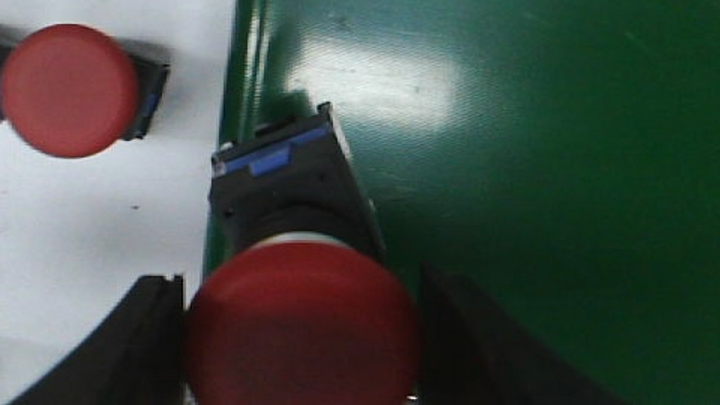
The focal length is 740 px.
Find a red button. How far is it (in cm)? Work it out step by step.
Location: (302, 360)
Endpoints: (186, 348), (417, 348)
Size in the image = 417 - 186 = 231 px
Physical size ≈ 3.5 cm
Depth = focal length × physical size / size in the image = 740 × 3.5 / 231 = 11.2 cm
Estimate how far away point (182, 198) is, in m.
0.29
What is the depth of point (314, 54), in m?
0.22
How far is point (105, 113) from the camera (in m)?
0.21
